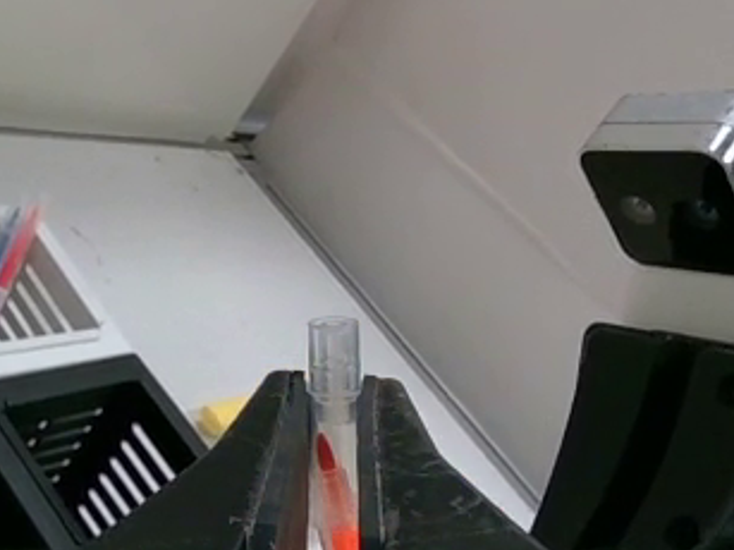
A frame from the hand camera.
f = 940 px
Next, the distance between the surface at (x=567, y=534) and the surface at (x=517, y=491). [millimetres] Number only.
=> 632
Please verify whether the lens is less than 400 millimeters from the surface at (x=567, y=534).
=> Yes.
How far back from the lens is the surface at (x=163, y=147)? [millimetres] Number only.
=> 917
